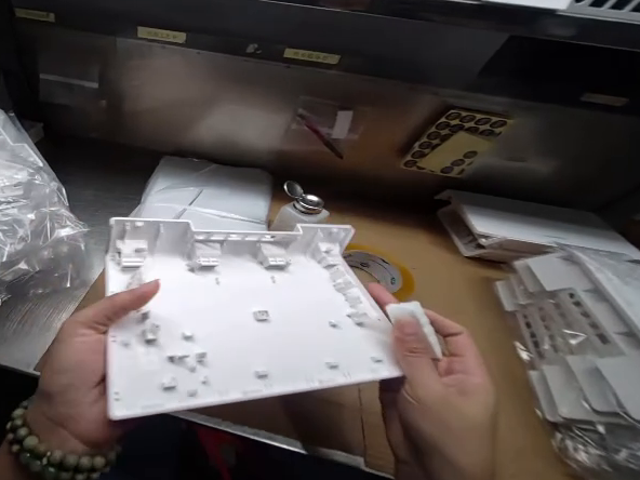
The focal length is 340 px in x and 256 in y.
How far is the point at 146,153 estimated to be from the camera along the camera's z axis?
640 millimetres

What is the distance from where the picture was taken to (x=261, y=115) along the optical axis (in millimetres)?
628

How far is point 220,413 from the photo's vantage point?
0.354 meters

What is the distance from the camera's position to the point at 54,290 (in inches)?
13.54

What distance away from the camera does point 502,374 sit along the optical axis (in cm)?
52.2

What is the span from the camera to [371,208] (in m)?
0.750

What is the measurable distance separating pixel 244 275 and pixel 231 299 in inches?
1.29

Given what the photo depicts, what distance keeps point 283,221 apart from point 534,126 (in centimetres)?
43.3

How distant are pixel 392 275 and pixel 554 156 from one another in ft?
1.313

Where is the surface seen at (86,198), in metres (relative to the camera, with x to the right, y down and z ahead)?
(-0.386, -0.087, 0.489)

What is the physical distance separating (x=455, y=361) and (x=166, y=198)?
1.413ft

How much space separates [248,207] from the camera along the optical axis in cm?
56.1

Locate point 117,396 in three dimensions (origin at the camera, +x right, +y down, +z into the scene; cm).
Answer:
(-10.7, 11.5, 17.8)

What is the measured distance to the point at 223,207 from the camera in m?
0.540

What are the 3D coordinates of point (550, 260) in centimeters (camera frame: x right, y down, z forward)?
(27.1, 2.5, 57.0)

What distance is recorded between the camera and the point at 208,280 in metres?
0.269

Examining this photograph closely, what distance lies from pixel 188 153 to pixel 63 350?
0.587 m

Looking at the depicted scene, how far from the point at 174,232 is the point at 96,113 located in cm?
60.2
